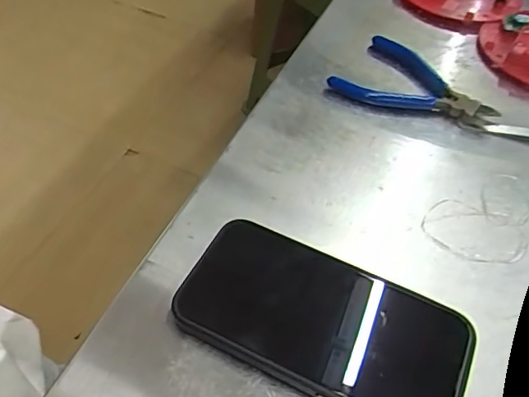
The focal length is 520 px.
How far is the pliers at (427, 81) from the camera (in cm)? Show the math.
Opposite edges: (327, 80), (500, 115)
Physical size parallel to the image plane ≈ 14.4 cm
Size in the image = sqrt((500 - 327)^2 + (115 - 80)^2) = 177 px
Distance = focal length * physical size / size in the image = 520 * 14.4 / 177 = 42.3 cm
